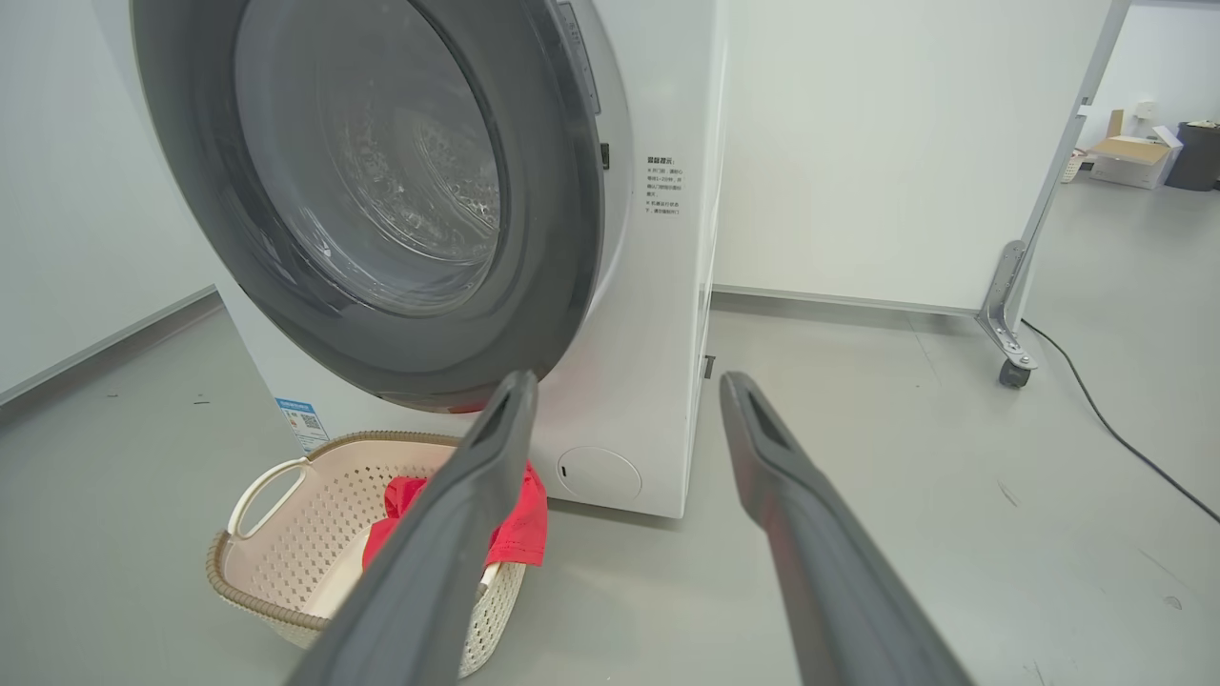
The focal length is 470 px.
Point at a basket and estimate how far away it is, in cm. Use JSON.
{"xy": [273, 563], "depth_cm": 45.8}
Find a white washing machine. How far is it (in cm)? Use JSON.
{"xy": [442, 155], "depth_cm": 42.0}
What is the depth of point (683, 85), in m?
0.319
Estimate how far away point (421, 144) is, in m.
0.419
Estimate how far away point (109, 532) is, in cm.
59.2
